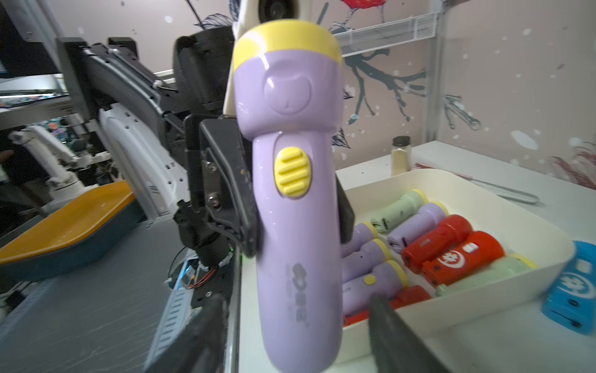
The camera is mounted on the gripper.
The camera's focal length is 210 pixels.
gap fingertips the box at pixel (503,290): 278 mm
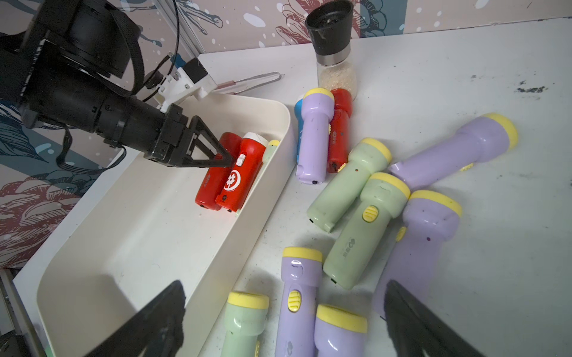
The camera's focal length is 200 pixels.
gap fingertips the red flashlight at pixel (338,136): 225 mm
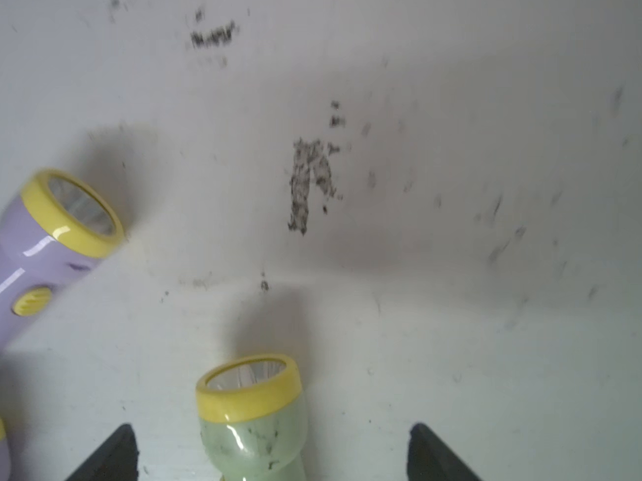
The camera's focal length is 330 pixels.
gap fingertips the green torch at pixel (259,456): 44 mm
